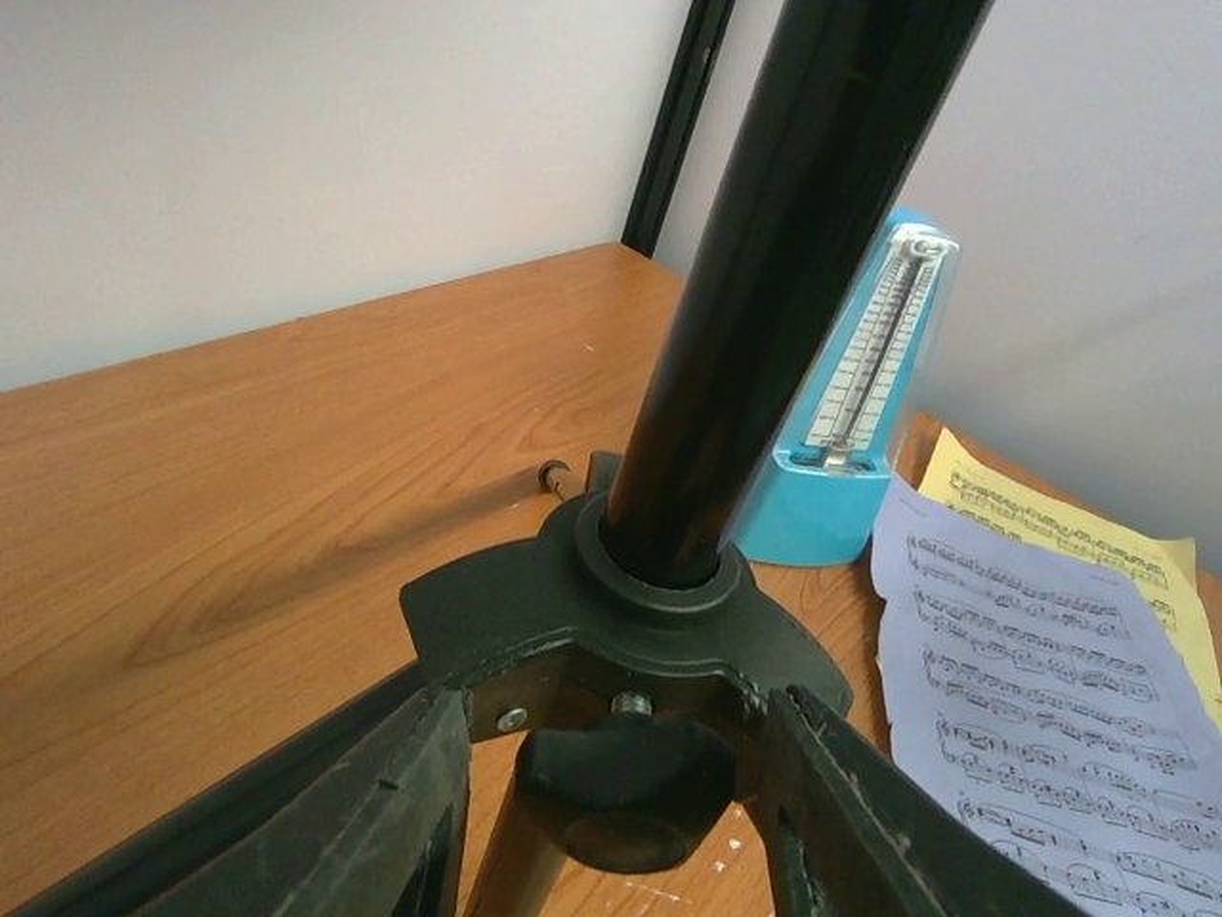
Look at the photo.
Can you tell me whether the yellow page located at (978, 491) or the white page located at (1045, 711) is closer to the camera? The white page
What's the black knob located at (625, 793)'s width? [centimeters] 1.9 cm
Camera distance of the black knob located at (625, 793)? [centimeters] 8.7 cm
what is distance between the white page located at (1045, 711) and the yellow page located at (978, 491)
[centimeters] 21.0 cm
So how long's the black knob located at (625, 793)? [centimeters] 2.7 cm
